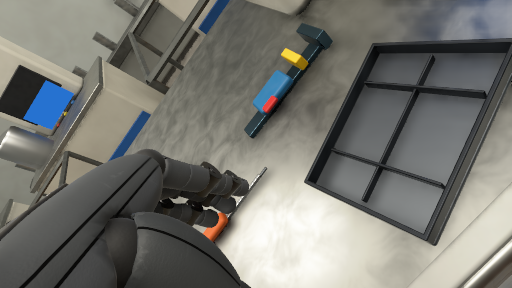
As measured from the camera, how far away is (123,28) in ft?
14.16

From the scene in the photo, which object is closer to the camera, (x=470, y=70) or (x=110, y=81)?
(x=470, y=70)

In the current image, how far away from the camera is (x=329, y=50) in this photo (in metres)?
0.57

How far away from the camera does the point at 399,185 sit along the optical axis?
370 mm

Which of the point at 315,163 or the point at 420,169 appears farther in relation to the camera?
the point at 315,163

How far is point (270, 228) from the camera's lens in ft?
1.63

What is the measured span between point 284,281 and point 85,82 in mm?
2655

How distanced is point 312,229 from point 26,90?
2704 millimetres

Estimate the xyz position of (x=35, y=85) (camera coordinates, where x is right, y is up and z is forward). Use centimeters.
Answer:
(-171.9, 45.6, 232.9)

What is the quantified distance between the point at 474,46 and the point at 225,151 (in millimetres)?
481

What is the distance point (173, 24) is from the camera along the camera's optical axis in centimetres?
340.6

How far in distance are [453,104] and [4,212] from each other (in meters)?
3.61

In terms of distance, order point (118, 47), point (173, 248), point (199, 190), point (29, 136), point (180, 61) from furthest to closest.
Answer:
point (180, 61)
point (118, 47)
point (29, 136)
point (199, 190)
point (173, 248)

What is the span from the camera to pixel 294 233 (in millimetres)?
459

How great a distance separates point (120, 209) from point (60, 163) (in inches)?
88.38

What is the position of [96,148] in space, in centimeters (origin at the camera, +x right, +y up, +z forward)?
(-123.3, -3.5, 230.9)

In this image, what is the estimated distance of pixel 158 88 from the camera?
1.14 m

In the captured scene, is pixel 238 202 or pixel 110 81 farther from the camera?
pixel 110 81

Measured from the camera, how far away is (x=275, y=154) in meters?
0.56

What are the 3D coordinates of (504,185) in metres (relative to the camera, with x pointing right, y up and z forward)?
(0.254, -0.042, 0.305)

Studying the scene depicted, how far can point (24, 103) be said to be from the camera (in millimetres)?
2358

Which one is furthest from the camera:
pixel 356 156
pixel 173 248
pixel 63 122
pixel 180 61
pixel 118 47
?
pixel 180 61
